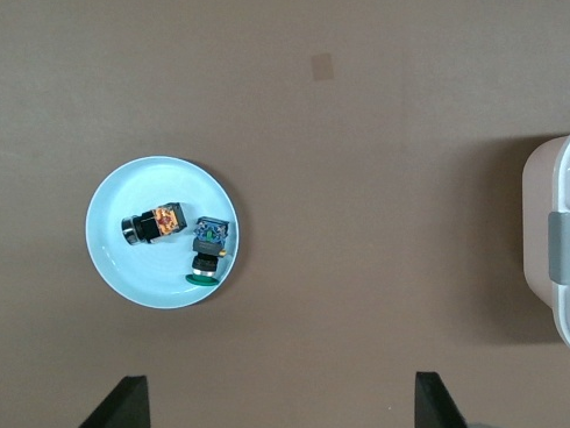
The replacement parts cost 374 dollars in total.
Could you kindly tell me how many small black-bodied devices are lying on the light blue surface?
Two devices.
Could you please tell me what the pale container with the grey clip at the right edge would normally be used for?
It would normally be used for storing or carrying things.
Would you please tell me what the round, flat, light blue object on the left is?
A plate.
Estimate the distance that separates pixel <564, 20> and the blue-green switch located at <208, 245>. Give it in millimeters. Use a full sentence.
From pixel <564, 20> to the blue-green switch located at <208, 245> it is 485 mm.
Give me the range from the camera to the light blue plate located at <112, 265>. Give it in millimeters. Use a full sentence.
The light blue plate located at <112, 265> lies at roughly 572 mm from the camera.
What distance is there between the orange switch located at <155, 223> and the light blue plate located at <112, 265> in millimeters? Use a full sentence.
The direct distance between the orange switch located at <155, 223> and the light blue plate located at <112, 265> works out to 91 mm.
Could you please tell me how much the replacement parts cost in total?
The replacement parts cost 374 dollars in total.
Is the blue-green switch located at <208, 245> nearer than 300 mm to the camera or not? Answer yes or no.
no
